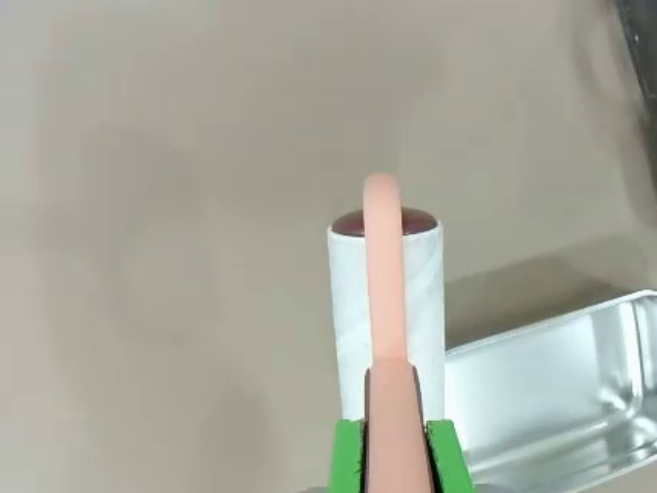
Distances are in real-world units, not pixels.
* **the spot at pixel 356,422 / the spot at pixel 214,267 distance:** 24.4 cm
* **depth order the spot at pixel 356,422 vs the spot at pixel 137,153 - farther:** the spot at pixel 137,153
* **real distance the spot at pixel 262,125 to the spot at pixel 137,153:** 8.6 cm
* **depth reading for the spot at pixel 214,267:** 36.9 cm
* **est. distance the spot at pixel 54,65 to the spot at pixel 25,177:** 8.1 cm
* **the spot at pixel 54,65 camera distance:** 35.4 cm
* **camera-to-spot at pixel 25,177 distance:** 36.2 cm
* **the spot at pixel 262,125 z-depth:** 36.0 cm
